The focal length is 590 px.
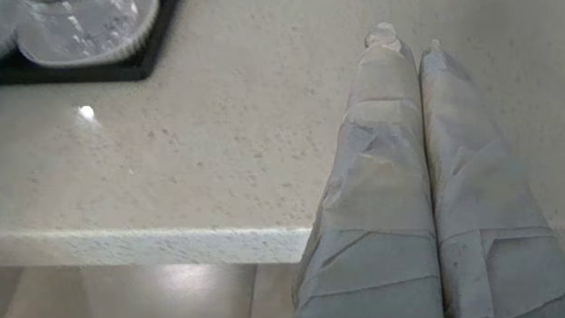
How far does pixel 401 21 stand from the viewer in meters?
0.428

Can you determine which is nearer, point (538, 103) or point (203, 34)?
point (538, 103)

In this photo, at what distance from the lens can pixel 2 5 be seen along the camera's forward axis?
465mm

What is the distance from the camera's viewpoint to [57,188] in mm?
386

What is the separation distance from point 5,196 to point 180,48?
0.150 m

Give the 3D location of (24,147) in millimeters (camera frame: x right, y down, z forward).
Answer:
(-165, -9, 407)

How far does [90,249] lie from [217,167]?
0.086 metres

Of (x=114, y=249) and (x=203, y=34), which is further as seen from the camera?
(x=203, y=34)

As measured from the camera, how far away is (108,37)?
17.21 inches

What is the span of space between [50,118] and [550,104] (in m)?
0.334

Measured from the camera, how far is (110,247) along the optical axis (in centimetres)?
36.9

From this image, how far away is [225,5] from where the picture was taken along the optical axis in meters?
0.467

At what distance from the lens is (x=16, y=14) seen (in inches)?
18.21

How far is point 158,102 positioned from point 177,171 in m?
0.061

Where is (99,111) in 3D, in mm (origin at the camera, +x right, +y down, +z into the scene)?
(-122, -33, 417)

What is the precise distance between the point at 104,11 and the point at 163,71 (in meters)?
0.059

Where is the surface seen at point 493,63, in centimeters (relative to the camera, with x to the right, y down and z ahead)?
(14.7, -6.6, 39.1)

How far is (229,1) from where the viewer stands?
18.42 inches

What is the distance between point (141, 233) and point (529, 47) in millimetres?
285

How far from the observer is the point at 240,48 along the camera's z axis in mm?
435
